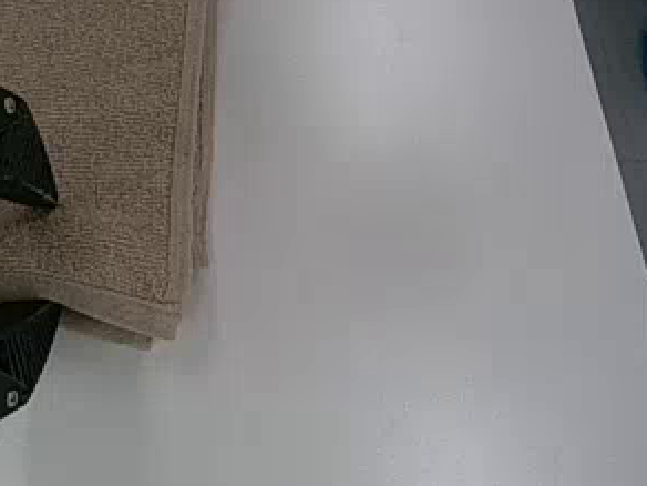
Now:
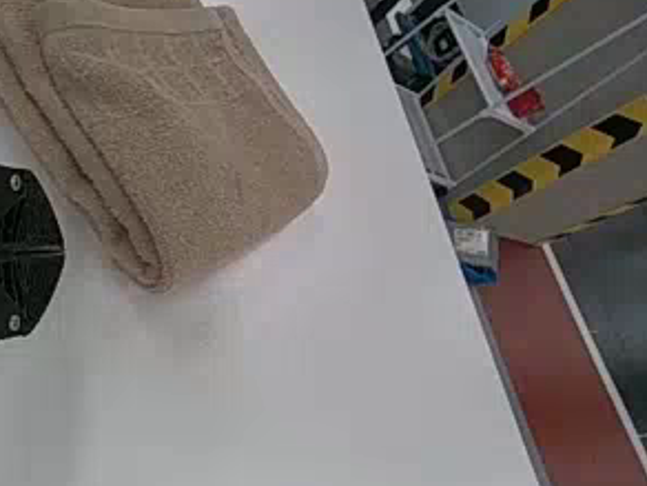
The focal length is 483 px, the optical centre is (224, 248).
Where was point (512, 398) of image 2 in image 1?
out of view
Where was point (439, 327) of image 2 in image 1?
[520, 116]
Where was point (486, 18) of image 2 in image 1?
out of view
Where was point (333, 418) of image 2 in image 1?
[311, 228]
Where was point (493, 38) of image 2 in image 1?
out of view
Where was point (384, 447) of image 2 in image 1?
[389, 265]
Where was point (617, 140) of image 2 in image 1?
out of view
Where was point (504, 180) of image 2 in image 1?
out of view
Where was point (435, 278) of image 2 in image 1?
[526, 49]
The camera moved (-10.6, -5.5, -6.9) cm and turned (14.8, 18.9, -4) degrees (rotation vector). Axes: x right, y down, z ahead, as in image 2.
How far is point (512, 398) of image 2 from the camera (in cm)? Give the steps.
In image 1: out of view, so can't triangulate
Depth ≈ 188.3 cm
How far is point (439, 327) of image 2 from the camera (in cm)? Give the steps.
In image 1: (520, 116)
Lens distortion: small
With the camera's turn undone = (520, 116) rotated by (-14.8, -18.9, 4) degrees = (329, 266)
Parallax in x = 329 − 439 = -110 px
Pixels from centre = 329 − 224 = 105 px
Depth = (focal length × move right − pixels from centre × move ahead) / parallax = (483 × (-10.6) − 105 × (-6.9)) / (-110) = (-5119.8 − (-724.5)) / (-110) = -4395.3 / (-110) = 40.0 cm
